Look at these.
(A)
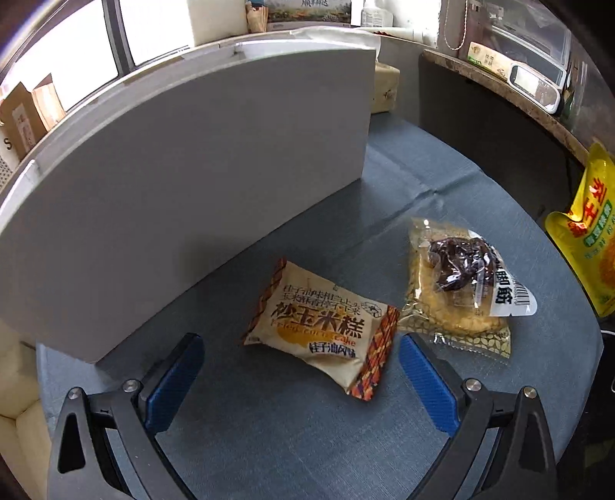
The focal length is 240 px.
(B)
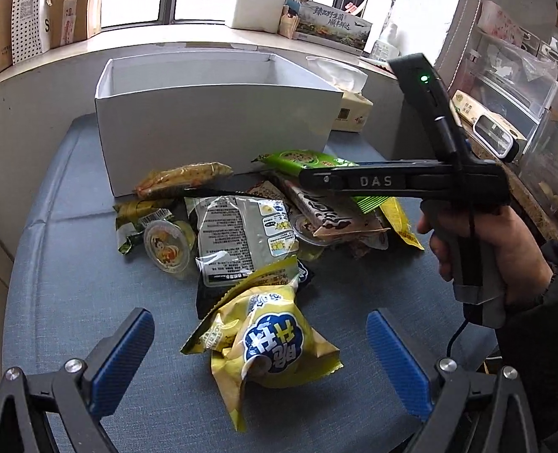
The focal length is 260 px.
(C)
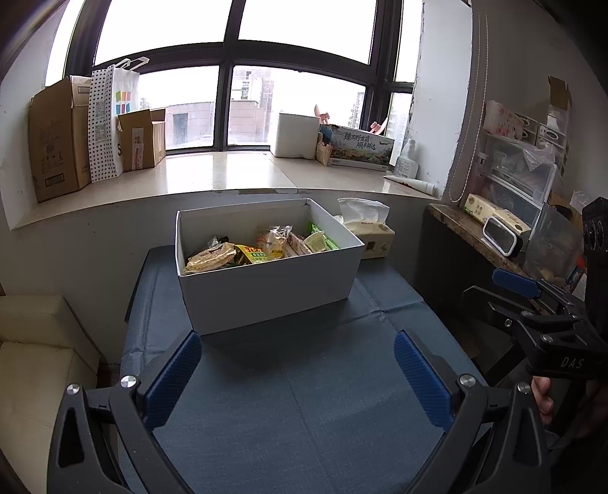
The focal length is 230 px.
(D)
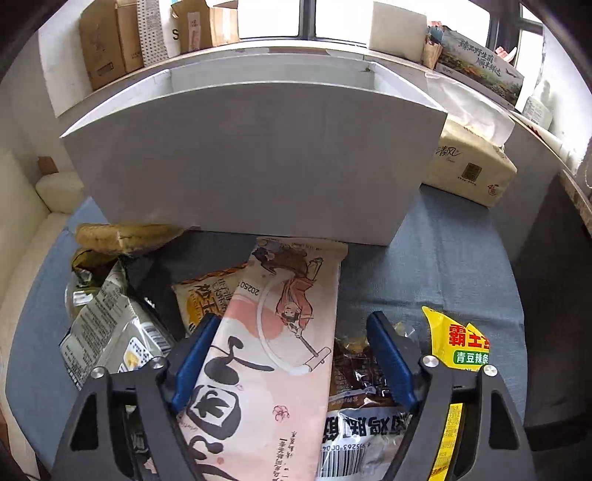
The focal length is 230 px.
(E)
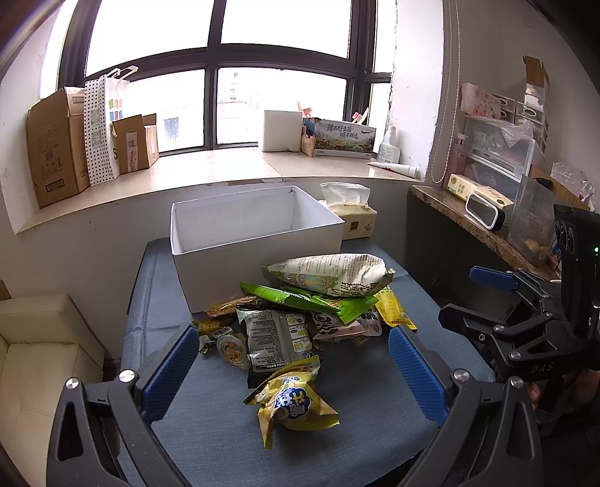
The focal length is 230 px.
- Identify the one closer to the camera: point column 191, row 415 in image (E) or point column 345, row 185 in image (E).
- Pretty sure it's point column 191, row 415 in image (E).
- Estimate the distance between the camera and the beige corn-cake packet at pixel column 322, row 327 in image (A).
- 0.116 m from the camera.
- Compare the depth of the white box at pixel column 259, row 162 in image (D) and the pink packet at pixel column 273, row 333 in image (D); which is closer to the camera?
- The pink packet is in front.
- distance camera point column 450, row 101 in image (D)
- Depth: 0.173 m.
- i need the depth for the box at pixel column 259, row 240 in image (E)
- It's roughly 0.336 m from the lens.
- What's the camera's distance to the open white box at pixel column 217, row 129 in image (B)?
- Depth: 0.257 m.
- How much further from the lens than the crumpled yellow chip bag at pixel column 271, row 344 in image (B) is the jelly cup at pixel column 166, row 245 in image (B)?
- Around 0.069 m deeper.
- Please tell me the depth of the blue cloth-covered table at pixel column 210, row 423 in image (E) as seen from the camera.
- It's roughly 0.214 m from the lens.
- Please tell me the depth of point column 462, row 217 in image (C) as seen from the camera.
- Its depth is about 0.651 m.
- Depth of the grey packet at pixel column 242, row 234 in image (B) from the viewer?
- The depth is 0.207 m.
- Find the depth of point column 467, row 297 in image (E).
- The camera is 1.075 m from point column 467, row 297 in image (E).
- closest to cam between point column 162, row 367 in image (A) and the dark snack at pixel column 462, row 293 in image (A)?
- Point column 162, row 367 in image (A), by the look of it.
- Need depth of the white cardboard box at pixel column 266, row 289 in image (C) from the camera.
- Approximately 0.330 m.
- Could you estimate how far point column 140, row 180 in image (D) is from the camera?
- I'd say 0.138 m.
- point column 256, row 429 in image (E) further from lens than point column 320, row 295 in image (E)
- No.
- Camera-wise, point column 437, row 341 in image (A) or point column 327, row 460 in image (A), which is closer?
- That's point column 327, row 460 in image (A).
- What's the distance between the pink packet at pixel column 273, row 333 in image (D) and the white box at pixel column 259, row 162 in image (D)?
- Approximately 0.094 m.
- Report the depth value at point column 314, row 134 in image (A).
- It's roughly 0.130 m from the lens.
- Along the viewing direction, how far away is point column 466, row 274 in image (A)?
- 0.119 m.
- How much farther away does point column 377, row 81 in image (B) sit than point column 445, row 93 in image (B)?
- It's 0.446 m deeper.
